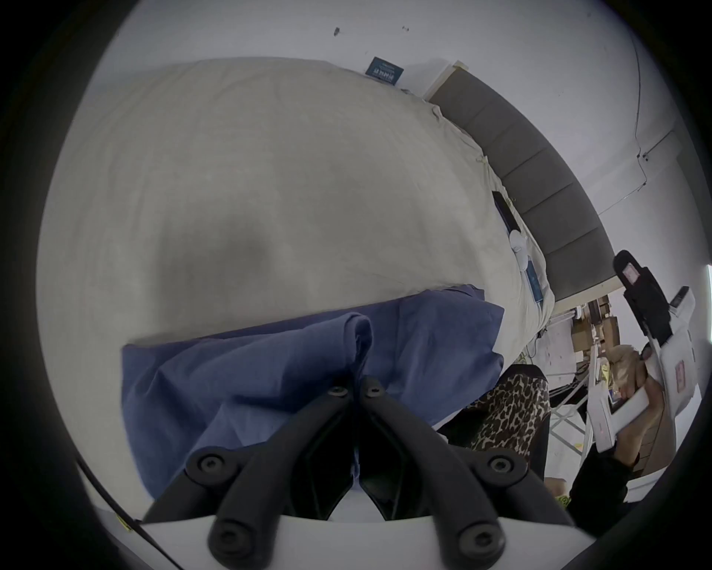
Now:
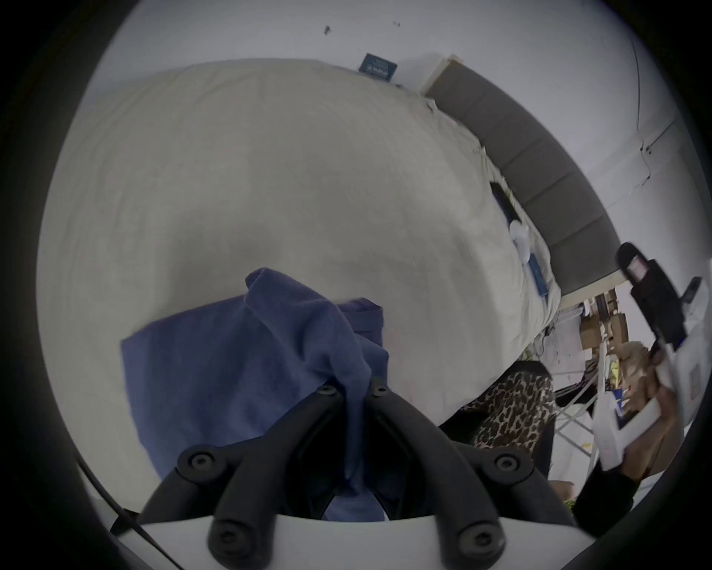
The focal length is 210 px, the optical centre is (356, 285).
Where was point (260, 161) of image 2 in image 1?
[284, 167]
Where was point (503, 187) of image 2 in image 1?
[504, 197]
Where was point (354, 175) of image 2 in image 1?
[374, 186]
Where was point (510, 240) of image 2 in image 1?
[510, 249]
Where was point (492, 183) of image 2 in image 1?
[494, 192]
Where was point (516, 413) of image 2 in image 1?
[515, 411]
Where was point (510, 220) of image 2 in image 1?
[510, 230]
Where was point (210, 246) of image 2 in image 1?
[241, 256]
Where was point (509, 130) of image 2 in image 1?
[511, 141]
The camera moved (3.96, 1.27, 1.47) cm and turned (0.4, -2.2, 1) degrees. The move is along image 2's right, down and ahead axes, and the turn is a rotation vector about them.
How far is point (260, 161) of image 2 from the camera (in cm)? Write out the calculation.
In image 1: (284, 167)
Lens distortion: too large to triangulate
Estimated depth ~ 23.2 cm
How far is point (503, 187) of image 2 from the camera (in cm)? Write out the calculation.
In image 1: (504, 197)
Lens distortion: too large to triangulate
Estimated depth ~ 54.4 cm
